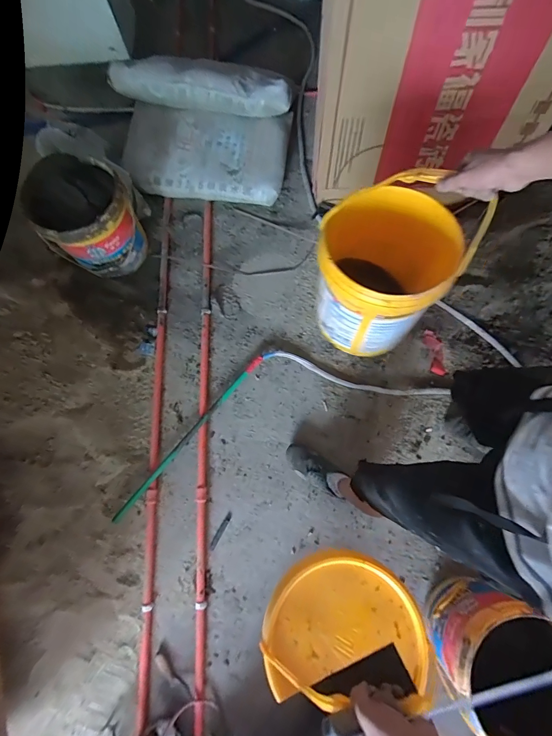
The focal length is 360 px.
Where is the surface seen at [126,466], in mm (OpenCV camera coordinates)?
(-528, 349, 1289)

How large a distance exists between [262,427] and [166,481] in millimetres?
385

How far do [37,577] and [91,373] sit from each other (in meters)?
0.667

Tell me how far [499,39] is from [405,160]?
405 millimetres

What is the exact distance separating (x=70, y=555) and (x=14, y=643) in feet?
0.796

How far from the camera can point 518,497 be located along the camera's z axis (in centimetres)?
46.7

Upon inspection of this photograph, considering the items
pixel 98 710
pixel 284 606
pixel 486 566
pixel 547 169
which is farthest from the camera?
pixel 98 710

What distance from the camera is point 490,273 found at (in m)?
1.407

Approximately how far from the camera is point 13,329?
4.079 ft

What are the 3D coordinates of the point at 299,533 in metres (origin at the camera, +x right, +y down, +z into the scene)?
(0.081, 0.565, 1.242)

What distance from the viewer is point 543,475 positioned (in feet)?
1.436

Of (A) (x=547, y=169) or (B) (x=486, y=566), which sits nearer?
(A) (x=547, y=169)

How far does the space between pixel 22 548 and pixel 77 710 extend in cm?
51.5

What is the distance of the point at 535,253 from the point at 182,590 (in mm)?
1723

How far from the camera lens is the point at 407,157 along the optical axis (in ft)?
4.625

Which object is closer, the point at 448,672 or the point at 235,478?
the point at 448,672

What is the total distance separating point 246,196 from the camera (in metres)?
1.547

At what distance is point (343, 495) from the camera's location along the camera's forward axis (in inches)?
44.70

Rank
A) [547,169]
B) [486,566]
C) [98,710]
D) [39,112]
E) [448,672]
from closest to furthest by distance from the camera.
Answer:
[547,169] < [486,566] < [448,672] < [98,710] < [39,112]

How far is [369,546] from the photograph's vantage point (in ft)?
4.011

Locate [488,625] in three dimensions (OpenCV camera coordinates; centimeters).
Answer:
(50.4, 61.1, 86.3)

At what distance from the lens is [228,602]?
119.5 cm
